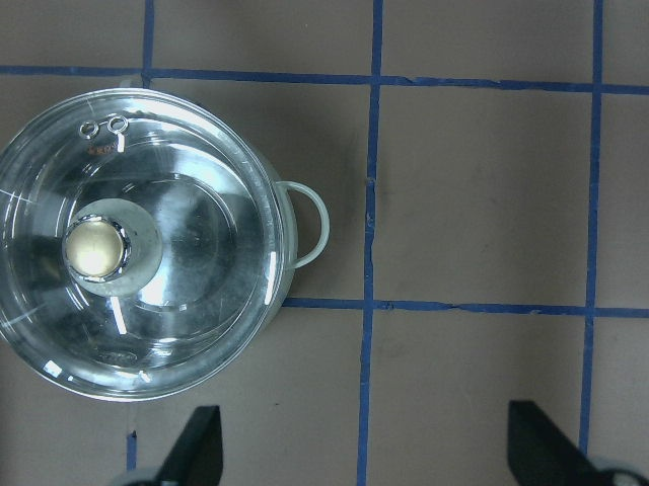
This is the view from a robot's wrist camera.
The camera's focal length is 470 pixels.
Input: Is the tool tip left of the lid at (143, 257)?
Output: nope
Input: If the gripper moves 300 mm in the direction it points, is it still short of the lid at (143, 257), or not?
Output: nope
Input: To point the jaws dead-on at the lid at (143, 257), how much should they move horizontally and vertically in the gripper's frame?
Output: left by 141 mm; up by 33 mm
